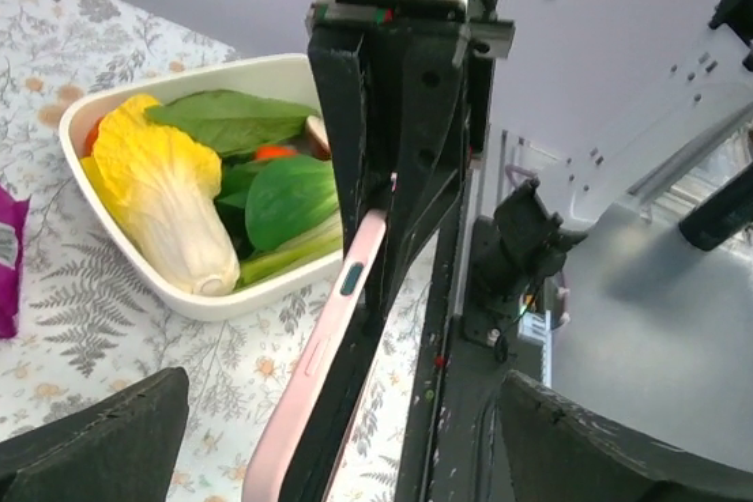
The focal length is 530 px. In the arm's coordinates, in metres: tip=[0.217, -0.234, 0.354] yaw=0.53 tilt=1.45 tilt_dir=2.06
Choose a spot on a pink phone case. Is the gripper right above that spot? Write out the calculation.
Pink phone case: pixel (267, 467)
Spot straight below the gripper: (309, 430)
Error right in the image ≈ -0.014 m
Error up in the image ≈ -0.014 m
Image right, in the arm's axes = (cos(yaw), sin(yaw)) = (cos(0.53), sin(0.53)) = (0.863, 0.506)
Image up, in the arm's axes = (-sin(yaw), cos(yaw)) = (-0.506, 0.863)
Move = error right × image right + error up × image up = -0.014 × (0.863, 0.506) + (-0.014) × (-0.506, 0.863) = (-0.005, -0.019) m
Target = tip + move = (0.217, -0.234) + (-0.005, -0.019) = (0.212, -0.253) m
Distance to move = √((-0.005)² + (-0.019)²) = 0.01965 m
Lined up (within 0.02 m)? 0.01965 < 0.02, so yes
